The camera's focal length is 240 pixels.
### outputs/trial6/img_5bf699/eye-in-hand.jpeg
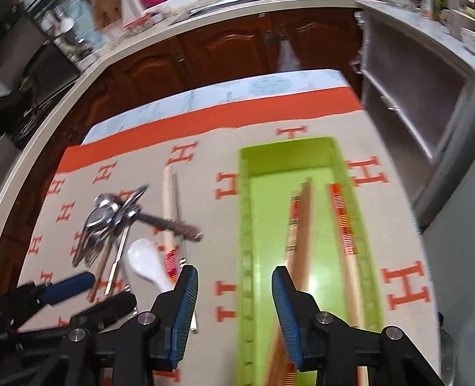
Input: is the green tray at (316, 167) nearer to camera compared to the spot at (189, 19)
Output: yep
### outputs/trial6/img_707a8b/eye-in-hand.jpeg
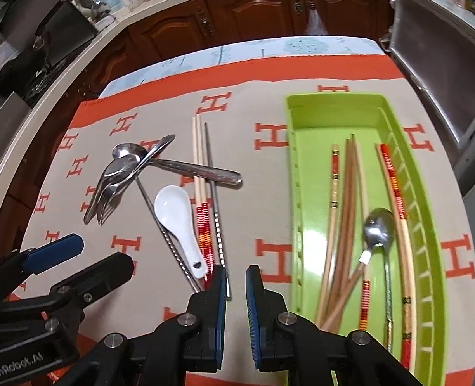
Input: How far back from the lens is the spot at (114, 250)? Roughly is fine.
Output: 0.25m
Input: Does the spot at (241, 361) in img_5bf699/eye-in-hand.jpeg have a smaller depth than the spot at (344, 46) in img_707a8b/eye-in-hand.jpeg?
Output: yep
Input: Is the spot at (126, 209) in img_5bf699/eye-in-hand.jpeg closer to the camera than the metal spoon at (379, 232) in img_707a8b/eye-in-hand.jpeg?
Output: nope
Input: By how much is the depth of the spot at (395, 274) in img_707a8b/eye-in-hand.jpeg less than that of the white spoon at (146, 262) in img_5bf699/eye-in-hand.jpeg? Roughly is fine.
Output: 0.10m
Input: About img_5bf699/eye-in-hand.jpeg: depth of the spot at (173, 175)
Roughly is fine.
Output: 0.35m
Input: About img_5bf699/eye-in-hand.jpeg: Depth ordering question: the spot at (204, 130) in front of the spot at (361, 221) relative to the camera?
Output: nope
